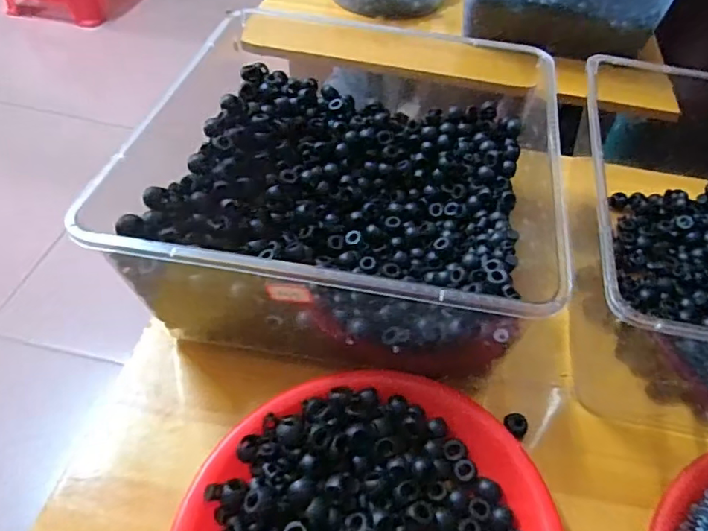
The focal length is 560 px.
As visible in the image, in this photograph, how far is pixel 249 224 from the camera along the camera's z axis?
461 mm

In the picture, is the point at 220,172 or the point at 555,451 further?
the point at 220,172

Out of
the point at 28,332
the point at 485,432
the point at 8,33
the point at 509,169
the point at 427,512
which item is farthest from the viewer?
the point at 8,33

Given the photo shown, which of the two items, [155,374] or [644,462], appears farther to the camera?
[155,374]

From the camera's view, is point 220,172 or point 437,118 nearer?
point 220,172

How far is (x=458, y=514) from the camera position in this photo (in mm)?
362

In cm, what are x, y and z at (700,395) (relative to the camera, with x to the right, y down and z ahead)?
(27.1, 10.0, 41.4)

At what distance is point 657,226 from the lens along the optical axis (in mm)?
521

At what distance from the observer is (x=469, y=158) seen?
0.509 m

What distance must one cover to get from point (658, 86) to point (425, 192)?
414mm

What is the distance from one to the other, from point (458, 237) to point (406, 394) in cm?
15.4

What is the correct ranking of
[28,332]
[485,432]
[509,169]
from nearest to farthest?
1. [485,432]
2. [509,169]
3. [28,332]

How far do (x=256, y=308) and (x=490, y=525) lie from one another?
209mm

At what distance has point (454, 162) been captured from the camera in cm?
51.3

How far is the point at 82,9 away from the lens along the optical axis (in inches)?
67.70

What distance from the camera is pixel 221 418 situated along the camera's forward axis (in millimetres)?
429

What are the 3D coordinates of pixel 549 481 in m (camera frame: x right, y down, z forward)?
(0.141, 0.152, 0.393)

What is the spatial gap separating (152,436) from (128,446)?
16mm

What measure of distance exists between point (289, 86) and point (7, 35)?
205.8 centimetres

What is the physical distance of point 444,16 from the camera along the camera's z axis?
0.838m

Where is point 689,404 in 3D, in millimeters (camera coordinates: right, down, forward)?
(263, 107, 417)

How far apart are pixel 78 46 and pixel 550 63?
202.7 cm

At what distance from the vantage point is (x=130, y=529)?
14.74 inches
